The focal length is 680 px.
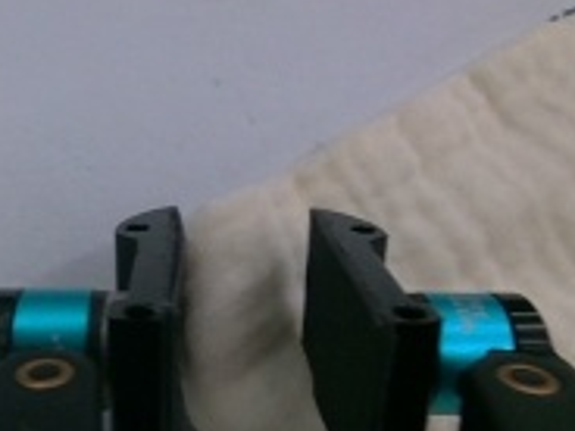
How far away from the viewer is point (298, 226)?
0.356 feet

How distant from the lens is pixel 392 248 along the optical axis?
11.2 centimetres

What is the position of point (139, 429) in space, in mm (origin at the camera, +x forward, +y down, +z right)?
(70, 23, -16)

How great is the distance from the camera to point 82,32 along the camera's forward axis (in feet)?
0.441

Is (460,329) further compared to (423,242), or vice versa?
(423,242)

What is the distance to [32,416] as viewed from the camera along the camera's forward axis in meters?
0.058

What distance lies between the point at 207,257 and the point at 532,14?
0.110 meters

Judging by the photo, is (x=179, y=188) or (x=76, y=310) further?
(x=179, y=188)

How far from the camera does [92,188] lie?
11.8 centimetres

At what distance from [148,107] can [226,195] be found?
2.5 cm

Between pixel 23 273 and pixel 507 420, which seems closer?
pixel 507 420

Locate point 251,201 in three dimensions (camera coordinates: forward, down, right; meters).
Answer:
(0.114, -0.002, -0.006)

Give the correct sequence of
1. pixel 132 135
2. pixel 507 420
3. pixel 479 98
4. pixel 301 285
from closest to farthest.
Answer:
pixel 507 420, pixel 301 285, pixel 132 135, pixel 479 98

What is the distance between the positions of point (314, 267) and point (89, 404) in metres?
0.042

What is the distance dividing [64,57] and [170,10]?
0.085 feet

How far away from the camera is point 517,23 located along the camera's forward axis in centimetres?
16.7

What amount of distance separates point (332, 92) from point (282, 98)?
0.036ft

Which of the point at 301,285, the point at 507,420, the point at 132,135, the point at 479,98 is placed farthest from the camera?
the point at 479,98

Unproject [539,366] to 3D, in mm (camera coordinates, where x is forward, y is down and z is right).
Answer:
(75, 16, 26)

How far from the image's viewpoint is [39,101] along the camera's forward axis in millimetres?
124

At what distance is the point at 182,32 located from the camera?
0.141 metres

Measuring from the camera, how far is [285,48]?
0.146 m

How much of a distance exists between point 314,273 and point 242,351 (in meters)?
0.015
